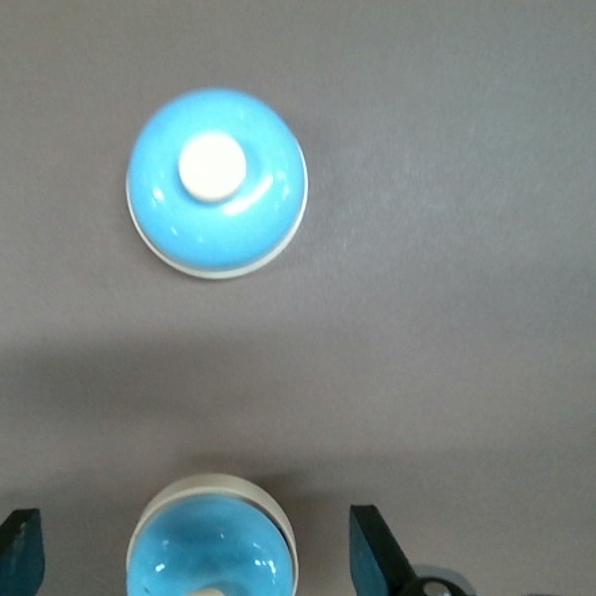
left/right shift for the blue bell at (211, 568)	0.005 meters to the right.
